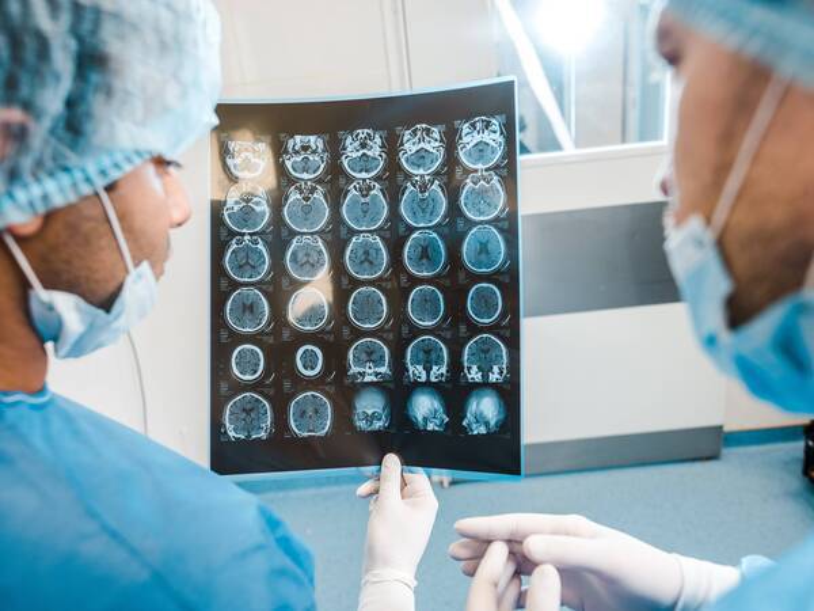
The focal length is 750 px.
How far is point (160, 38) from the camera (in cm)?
57.4
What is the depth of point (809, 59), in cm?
45.7
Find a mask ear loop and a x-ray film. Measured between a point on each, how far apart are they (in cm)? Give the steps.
Mask ear loop: at (748, 152), depth ≈ 49.1 cm
X-ray film: at (368, 283), depth ≈ 84.3 cm
Gap across the image ≈ 27.5 cm
Depth gap = 84.3 − 49.1 = 35.2 cm
Straight-line distance = √(gap across the image² + depth gap²) = √(27.5² + 35.2²) = 44.7 cm
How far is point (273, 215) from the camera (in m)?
0.86
